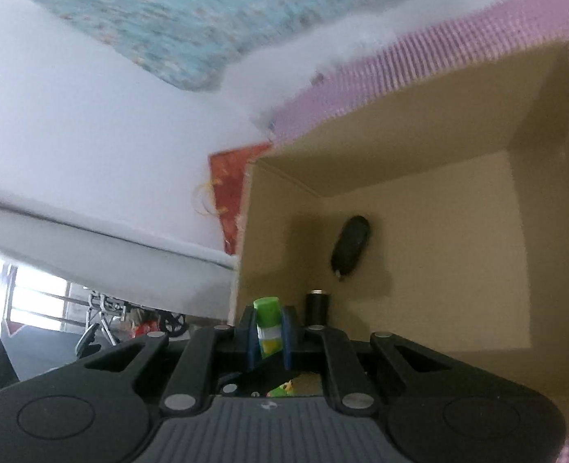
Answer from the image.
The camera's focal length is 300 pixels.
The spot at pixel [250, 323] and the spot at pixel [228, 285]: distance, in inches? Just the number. 39
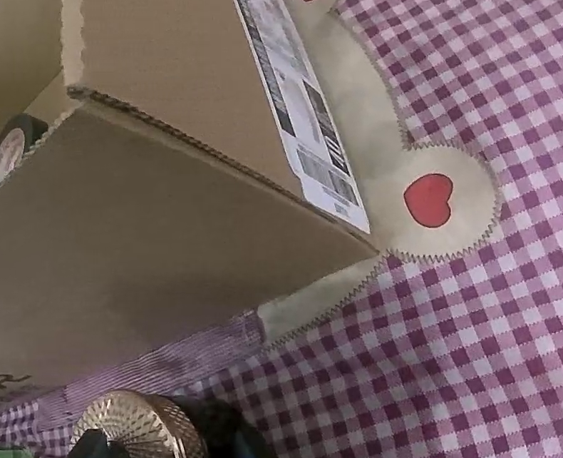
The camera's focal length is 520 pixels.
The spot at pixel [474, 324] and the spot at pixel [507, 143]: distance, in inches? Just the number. 2
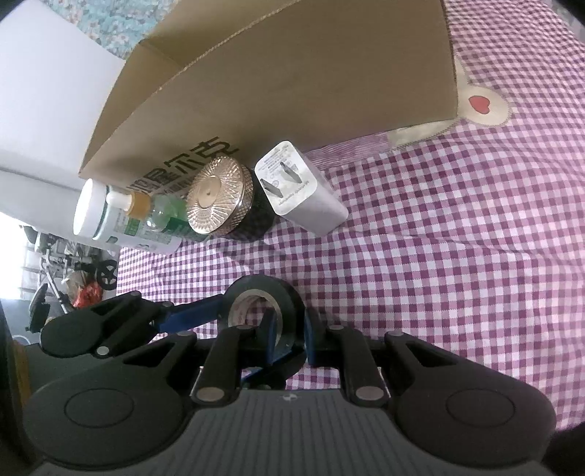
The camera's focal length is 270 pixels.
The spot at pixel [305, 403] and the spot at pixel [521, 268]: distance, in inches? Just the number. 6
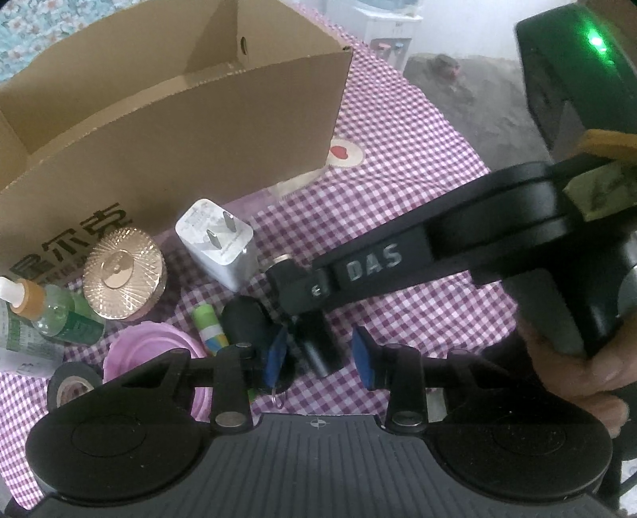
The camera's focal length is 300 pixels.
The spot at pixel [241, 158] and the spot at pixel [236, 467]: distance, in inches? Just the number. 7
